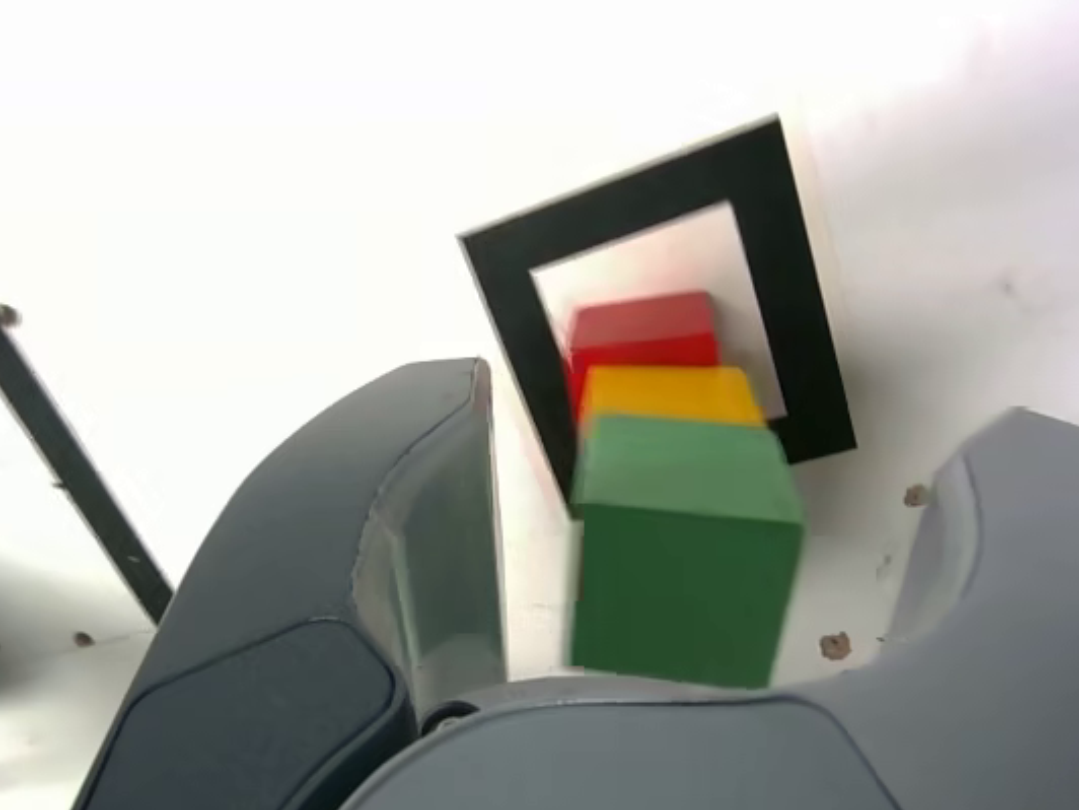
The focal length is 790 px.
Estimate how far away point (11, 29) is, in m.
0.242
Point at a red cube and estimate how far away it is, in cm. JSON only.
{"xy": [656, 331], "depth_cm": 21.2}
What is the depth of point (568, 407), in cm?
26.3
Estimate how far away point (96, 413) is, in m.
0.297
